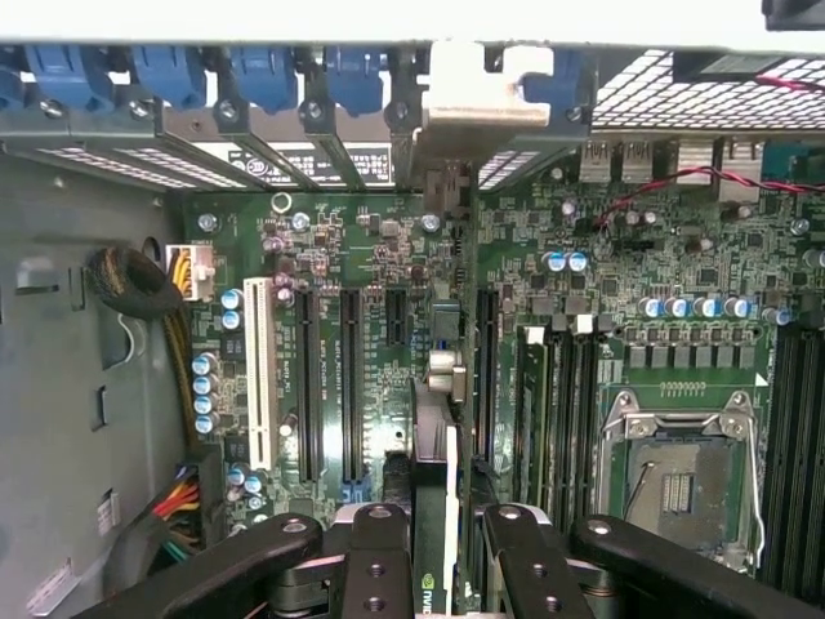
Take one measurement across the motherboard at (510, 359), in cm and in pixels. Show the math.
True size ~ 27.5 cm
Edge pixels: (193, 333), (772, 381)
Size in pixels = sqrt((772 - 193)**2 + (381 - 333)**2) = 581 px
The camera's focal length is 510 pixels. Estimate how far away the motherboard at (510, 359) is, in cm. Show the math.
Depth = focal length * true size / size in pixels = 510 * 27.5 / 581 = 24.1 cm
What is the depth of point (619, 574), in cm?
9.3
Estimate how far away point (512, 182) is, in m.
0.193
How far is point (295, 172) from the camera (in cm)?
18.0
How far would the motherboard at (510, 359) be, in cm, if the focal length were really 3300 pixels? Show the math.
Depth = focal length * true size / size in pixels = 3300 * 27.5 / 581 = 156.2 cm
